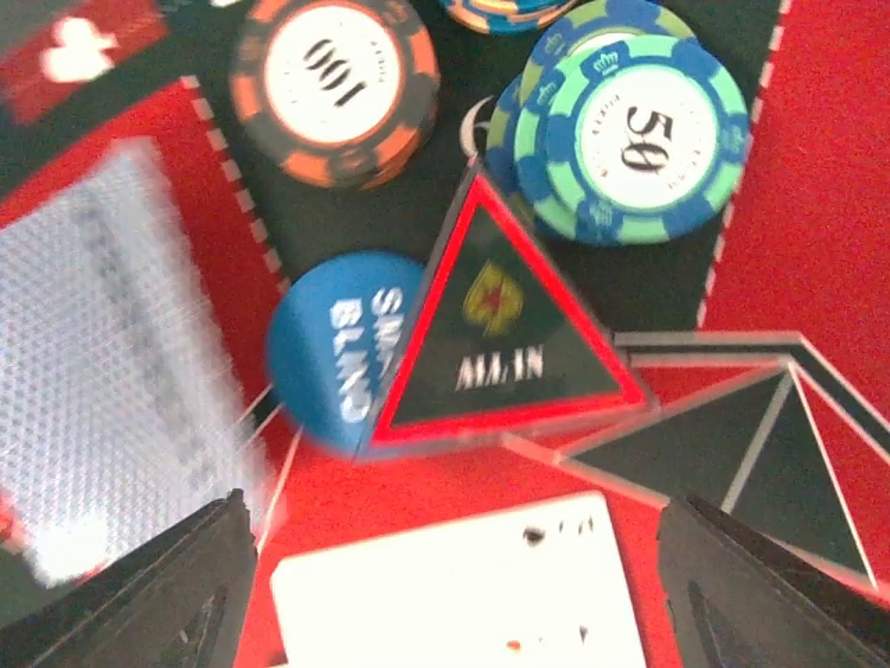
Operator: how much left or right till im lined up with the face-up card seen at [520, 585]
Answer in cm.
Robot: 1.7 cm right
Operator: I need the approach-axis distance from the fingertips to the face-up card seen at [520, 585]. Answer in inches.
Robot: 0.9 in
